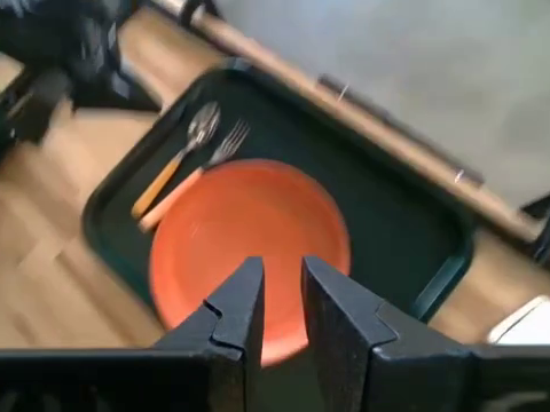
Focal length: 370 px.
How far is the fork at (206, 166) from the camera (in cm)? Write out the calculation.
Real span ≈ 21.7 cm
Edges: (143, 231), (247, 125)
Span in pixels = √((247 - 143)² + (231 - 125)²) = 148 px
Depth = focal length × real span / span in pixels = 370 × 21.7 / 148 = 54.2 cm
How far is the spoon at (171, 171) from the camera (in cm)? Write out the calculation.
Real span ≈ 19.3 cm
Edges: (145, 211), (218, 104)
Span in pixels = √((218 - 145)² + (211 - 104)²) = 130 px
Depth = focal length × real span / span in pixels = 370 × 19.3 / 130 = 54.9 cm
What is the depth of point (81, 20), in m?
0.31
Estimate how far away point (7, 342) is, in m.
0.53
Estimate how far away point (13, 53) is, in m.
0.30
